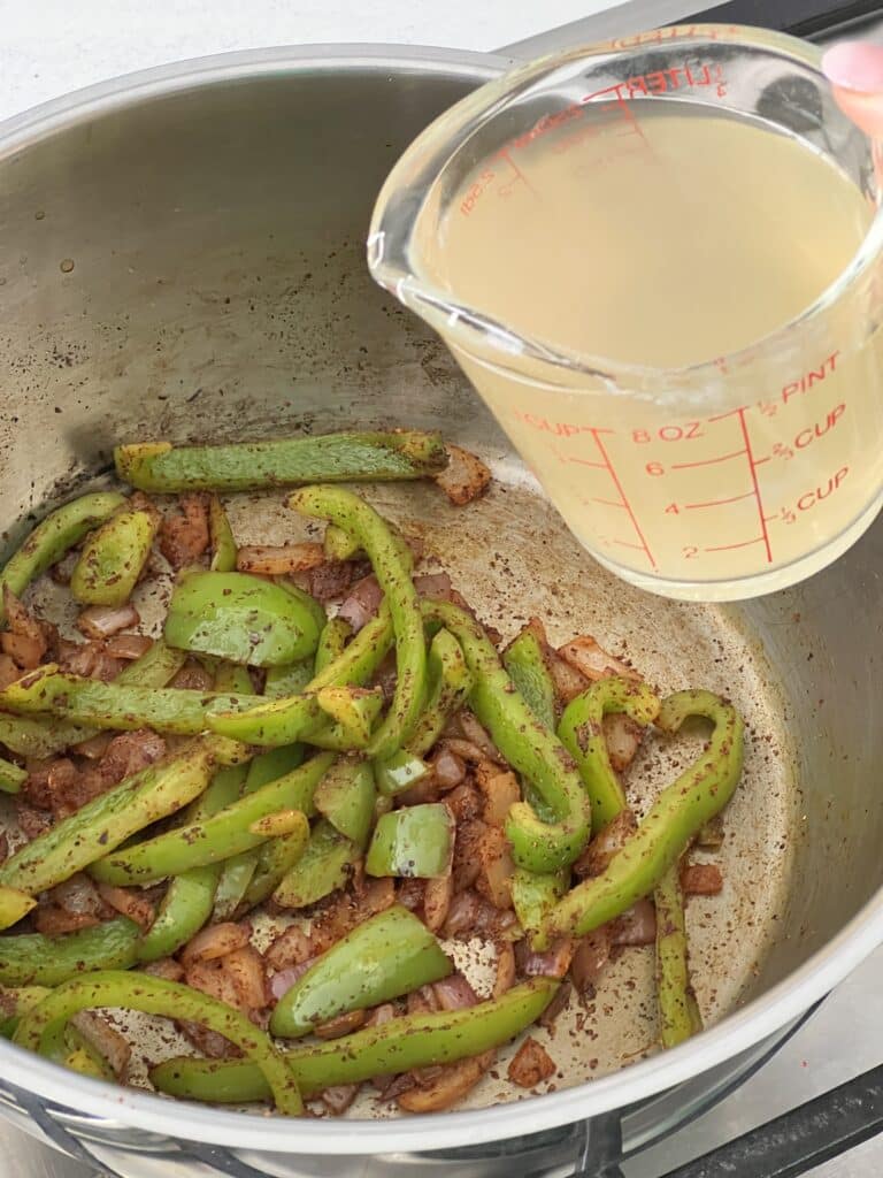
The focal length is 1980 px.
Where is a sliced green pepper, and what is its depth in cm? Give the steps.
Position in the image: (366, 1048)
Endpoints: (161, 1091), (553, 995)
Size in the image = √((553 - 161)² + (1091 - 995)²) = 404 px
Actual size ≈ 9.0 cm
Distance from the camera = focal length × actual size / size in the image = 1980 × 9.0 / 404 = 44.1 cm
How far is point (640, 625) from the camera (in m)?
0.546
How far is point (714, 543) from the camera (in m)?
0.367
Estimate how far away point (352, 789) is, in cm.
48.2
